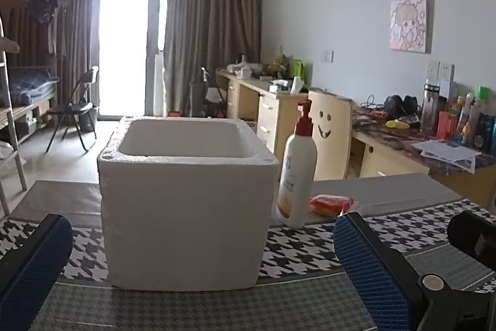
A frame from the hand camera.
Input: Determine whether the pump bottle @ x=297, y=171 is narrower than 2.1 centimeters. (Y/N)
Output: N.
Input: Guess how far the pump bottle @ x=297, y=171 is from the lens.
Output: 454 millimeters.
